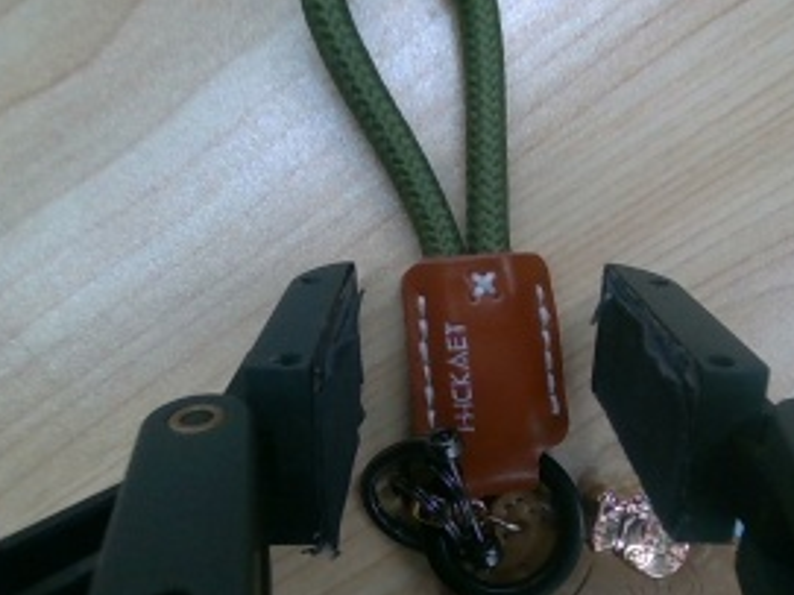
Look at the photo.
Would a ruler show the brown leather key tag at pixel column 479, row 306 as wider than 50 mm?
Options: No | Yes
No
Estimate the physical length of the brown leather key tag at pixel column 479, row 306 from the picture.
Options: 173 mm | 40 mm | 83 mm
40 mm
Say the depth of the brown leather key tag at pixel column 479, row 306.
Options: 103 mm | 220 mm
103 mm
